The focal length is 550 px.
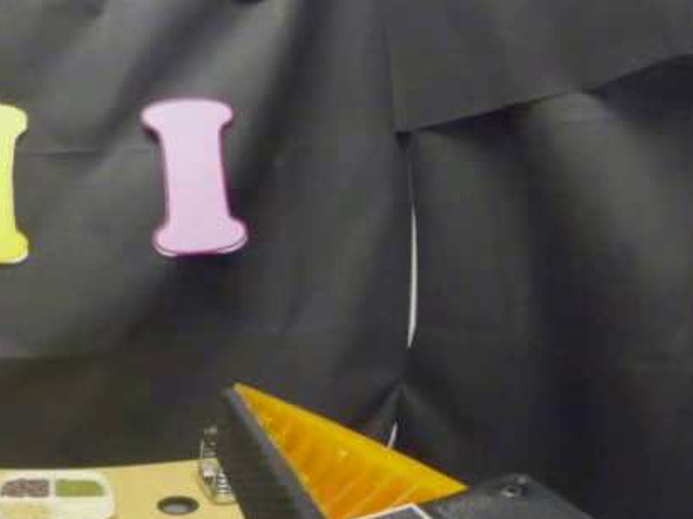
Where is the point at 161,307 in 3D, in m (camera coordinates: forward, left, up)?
(0.884, 0.312, -0.095)

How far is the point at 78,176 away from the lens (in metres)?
0.809

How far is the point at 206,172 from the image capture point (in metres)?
0.905

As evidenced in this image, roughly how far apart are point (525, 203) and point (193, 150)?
591 mm

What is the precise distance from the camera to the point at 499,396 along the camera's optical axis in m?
0.915

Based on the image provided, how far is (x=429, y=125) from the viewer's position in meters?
1.034

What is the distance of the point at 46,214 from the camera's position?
2.570 feet

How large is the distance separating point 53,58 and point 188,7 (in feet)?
0.949

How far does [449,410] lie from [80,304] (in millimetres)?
726

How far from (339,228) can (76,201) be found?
0.492 m

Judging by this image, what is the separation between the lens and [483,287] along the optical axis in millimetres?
959

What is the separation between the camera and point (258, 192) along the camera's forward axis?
3.177 feet

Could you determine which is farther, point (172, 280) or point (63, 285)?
point (172, 280)

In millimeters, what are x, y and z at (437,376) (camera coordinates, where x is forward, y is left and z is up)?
(1043, -199, -253)

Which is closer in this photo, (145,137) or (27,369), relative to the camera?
(27,369)

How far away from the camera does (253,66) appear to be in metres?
0.951

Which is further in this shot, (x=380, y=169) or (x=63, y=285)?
(x=380, y=169)

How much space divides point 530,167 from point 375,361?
510mm

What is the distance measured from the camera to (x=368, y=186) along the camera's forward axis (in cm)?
106.9

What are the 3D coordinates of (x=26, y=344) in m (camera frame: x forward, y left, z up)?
(0.764, 0.505, -0.174)

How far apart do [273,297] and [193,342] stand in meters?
0.173
